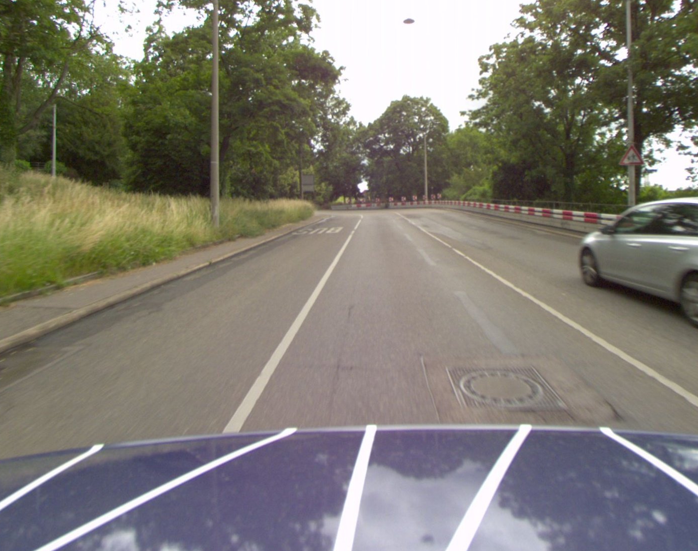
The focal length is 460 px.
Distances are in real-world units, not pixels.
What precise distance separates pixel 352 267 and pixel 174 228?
230 inches

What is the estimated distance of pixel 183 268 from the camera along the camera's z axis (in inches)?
464

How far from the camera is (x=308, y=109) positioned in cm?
2209

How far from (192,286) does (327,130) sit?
3202cm

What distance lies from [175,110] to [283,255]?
42.7ft

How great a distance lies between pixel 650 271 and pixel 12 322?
8715mm

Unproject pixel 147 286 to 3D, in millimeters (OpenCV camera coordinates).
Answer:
(-3964, 157, 9440)

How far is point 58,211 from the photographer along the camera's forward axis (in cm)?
1202

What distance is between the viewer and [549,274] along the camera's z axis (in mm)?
9750

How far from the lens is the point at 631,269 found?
611cm

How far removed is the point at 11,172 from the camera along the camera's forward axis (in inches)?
1074

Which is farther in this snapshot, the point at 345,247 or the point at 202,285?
the point at 345,247

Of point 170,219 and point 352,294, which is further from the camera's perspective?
point 170,219

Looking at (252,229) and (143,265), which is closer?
(143,265)

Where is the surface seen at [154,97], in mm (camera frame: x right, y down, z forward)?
(-9010, -8269, 20634)

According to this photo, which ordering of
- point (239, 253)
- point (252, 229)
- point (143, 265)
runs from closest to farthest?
point (143, 265) < point (239, 253) < point (252, 229)

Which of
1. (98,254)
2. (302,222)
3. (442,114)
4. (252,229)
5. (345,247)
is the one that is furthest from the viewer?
(442,114)

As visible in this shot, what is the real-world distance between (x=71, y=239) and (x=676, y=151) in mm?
27168

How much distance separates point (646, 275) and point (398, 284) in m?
4.37

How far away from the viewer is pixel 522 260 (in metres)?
11.7

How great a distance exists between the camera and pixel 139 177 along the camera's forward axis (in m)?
43.1

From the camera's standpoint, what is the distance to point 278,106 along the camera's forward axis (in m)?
22.0

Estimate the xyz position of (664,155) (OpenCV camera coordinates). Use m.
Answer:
(17.93, -6.75, 24.16)
